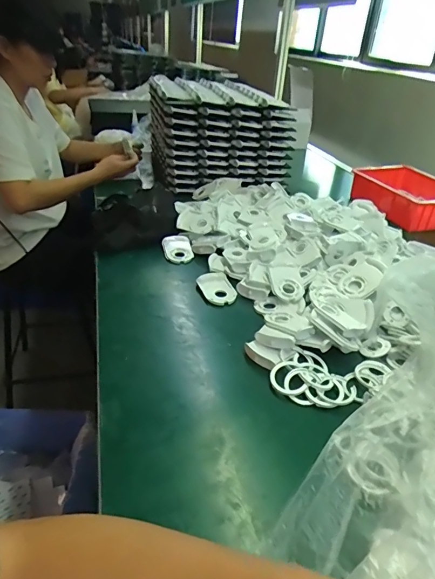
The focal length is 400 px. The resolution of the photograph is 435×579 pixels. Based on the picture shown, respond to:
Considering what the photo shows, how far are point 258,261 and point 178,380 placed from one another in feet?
1.040

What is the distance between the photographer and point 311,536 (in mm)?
361

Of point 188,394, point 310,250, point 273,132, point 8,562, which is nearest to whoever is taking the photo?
point 8,562

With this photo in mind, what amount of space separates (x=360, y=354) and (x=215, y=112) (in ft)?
2.631

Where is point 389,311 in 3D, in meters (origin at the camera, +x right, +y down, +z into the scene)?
(0.282, 0.037, 0.664)

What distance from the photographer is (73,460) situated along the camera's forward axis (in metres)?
1.154

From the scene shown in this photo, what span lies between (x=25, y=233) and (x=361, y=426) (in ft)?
3.641

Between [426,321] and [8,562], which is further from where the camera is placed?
[426,321]

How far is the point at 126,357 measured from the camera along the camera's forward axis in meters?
0.579

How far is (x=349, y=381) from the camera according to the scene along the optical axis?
0.562 m

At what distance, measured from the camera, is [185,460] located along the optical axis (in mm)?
445

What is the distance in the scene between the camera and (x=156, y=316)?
66.1 cm

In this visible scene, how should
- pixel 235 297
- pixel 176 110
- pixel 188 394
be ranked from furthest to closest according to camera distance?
1. pixel 176 110
2. pixel 235 297
3. pixel 188 394

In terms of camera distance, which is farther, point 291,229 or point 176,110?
point 176,110

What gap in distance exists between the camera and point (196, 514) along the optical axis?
0.395 meters

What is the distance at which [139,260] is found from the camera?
32.27 inches

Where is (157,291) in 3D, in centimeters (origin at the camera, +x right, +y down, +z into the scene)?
(-10.5, 0.4, 71.5)

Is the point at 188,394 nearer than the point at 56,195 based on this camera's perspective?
Yes

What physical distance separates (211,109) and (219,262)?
1.711 feet

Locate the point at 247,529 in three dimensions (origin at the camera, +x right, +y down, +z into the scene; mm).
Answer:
(29, 226, 381)

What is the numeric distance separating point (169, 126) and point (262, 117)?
27.0 cm

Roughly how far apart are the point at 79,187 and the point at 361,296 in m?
0.844

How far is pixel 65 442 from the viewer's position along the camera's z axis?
1239 millimetres
